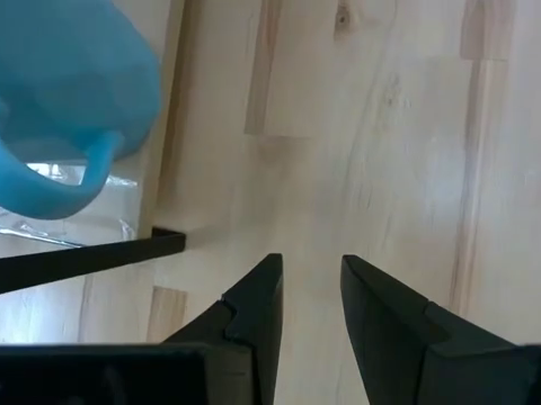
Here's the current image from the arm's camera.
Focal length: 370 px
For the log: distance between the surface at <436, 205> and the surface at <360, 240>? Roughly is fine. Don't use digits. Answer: Four centimetres.
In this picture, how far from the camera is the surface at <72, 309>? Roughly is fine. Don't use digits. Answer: Twenty-three centimetres.
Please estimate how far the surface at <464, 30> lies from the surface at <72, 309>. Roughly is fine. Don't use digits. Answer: Twenty-eight centimetres.
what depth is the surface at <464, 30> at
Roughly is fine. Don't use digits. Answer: Eighteen centimetres.
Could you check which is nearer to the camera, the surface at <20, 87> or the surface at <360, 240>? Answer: The surface at <20, 87>.
